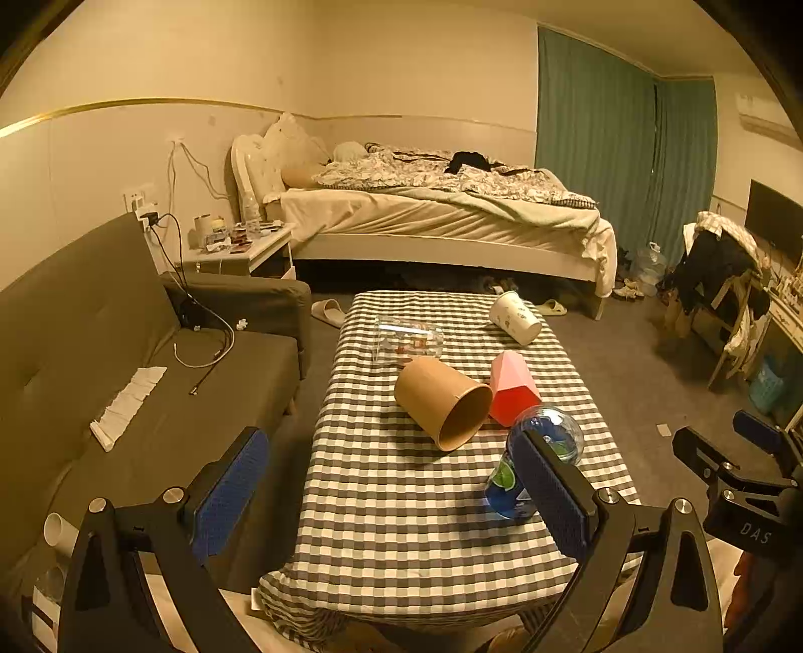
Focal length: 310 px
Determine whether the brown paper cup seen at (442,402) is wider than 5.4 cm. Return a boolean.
true
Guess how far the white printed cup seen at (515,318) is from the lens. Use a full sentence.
The z-distance from the camera to the white printed cup seen at (515,318) is 49.8 cm.
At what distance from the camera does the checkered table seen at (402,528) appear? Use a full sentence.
From the viewpoint of this photo, the checkered table seen at (402,528) is 26.2 cm away.
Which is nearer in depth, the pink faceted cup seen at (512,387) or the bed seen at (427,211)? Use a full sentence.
Of the pink faceted cup seen at (512,387) and the bed seen at (427,211), nearest the camera position is the pink faceted cup.
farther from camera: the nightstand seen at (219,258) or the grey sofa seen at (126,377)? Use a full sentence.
Between the nightstand seen at (219,258) and the grey sofa seen at (126,377), the object deeper in the scene is the nightstand.
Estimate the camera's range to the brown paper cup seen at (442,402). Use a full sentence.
From the viewpoint of this photo, the brown paper cup seen at (442,402) is 30.5 cm away.
